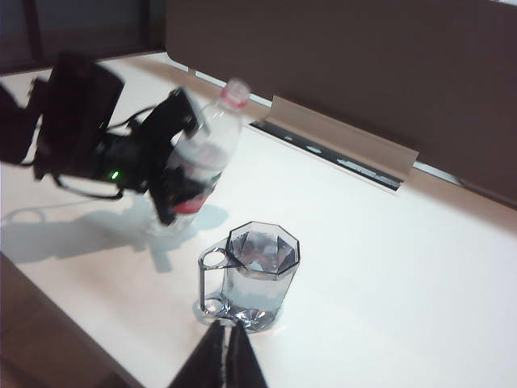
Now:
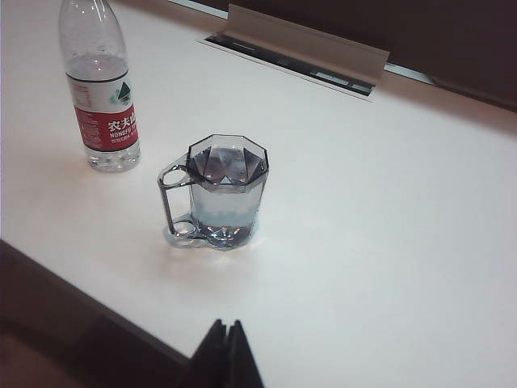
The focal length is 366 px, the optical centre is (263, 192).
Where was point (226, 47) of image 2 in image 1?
[267, 132]
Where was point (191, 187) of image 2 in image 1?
[226, 269]
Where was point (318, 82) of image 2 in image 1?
[350, 173]
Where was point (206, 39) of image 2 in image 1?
[250, 124]
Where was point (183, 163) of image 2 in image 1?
[223, 247]
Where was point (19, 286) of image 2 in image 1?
[34, 333]
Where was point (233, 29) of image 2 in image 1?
[274, 117]
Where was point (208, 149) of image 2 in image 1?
[246, 233]
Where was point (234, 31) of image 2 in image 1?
[276, 118]
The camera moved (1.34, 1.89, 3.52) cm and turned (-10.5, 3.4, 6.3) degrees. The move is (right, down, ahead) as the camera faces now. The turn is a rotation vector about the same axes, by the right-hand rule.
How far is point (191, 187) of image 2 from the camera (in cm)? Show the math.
In image 1: (226, 269)
Lens distortion: small
Corrected for the turn = (226, 269) rotated by (10.5, -3.4, -6.3) degrees = (210, 206)
Disparity in x = 210 − 191 = 19 px
Pixels from centre = 210 − 263 = -53 px
Depth = (focal length × move right − pixels from centre × move ahead) ÷ disparity = (366 × 1.34 − (-53) × 3.52) ÷ 19 = (490.44 − (-186.56)) ÷ 19 = 677 ÷ 19 = 35.6 cm
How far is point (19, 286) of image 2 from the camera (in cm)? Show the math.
In image 1: (34, 333)
Lens distortion: small
Corrected for the turn = (34, 333) rotated by (10.5, -3.4, -6.3) degrees = (30, 289)
Disparity in x = 30 − 19 = 11 px
Pixels from centre = 30 − 263 = -233 px
Depth = (focal length × move right − pixels from centre × move ahead) ÷ disparity = (366 × 1.34 − (-233) × 3.52) ÷ 11 = (490.44 − (-820.16)) ÷ 11 = 1310.6 ÷ 11 = 119.1 cm
